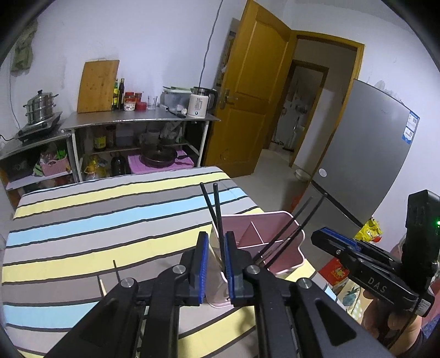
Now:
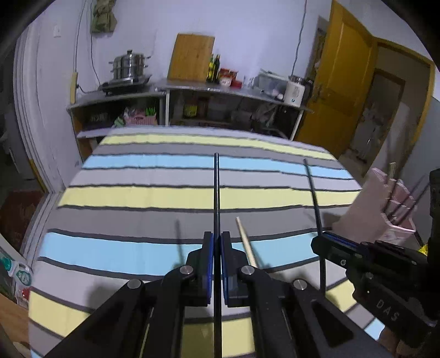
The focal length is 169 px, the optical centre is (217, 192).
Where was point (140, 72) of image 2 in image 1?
[50, 113]
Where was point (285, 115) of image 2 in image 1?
[196, 126]
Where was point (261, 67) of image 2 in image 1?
[165, 83]
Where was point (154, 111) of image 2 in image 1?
[65, 153]
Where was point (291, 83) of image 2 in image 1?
[193, 96]
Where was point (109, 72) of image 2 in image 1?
[24, 116]
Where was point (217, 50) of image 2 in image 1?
[122, 73]
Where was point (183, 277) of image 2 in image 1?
on the gripper
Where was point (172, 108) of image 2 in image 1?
[83, 143]
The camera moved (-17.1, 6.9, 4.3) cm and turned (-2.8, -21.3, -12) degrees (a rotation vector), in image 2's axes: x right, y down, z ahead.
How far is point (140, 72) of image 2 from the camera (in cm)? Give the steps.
In image 1: (50, 113)
Lens distortion: too large to triangulate
Estimated depth ≈ 87.5 cm
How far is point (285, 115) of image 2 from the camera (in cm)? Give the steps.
In image 1: (196, 126)
Lens distortion: too large to triangulate
Estimated depth ≈ 139.2 cm
